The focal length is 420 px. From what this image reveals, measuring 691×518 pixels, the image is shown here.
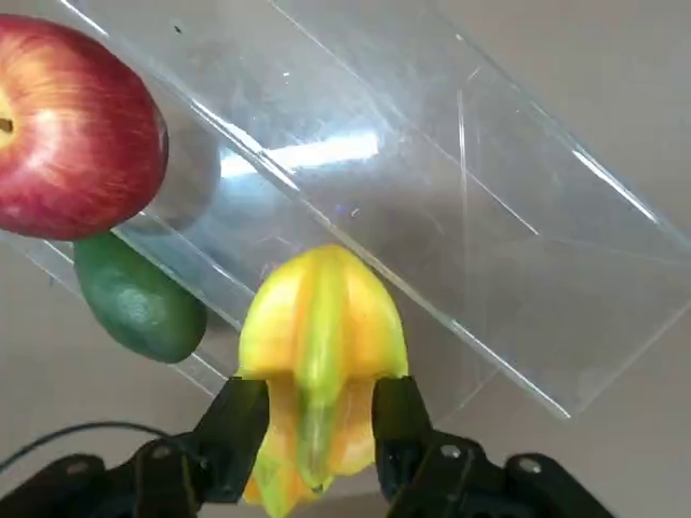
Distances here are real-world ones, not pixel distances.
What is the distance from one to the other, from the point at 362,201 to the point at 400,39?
0.108 metres

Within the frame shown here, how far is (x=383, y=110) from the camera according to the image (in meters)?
0.281

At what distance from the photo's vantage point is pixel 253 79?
28.0cm

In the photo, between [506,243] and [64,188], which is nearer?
[64,188]

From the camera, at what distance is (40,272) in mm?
312

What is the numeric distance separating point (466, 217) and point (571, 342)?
124 mm

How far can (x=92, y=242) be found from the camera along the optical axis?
232mm

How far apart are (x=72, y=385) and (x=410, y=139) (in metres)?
0.322

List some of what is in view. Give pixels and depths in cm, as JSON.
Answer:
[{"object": "red apple", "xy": [77, 130], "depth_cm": 13.5}, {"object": "yellow star fruit", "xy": [322, 336], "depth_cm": 14.8}, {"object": "green avocado", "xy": [138, 302], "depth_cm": 22.5}]

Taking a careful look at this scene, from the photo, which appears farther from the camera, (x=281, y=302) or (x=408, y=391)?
(x=281, y=302)

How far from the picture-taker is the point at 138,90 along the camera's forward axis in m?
0.156

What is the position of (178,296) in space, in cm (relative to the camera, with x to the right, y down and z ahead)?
(-9.6, 1.8, 23.4)

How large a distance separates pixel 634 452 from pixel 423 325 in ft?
0.648

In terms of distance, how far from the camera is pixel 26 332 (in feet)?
1.056

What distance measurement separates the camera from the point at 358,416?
0.540 ft

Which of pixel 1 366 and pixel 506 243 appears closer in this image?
pixel 506 243

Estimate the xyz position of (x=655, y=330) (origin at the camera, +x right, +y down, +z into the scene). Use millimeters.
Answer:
(226, 50, 305)

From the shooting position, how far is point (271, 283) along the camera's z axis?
6.35 inches
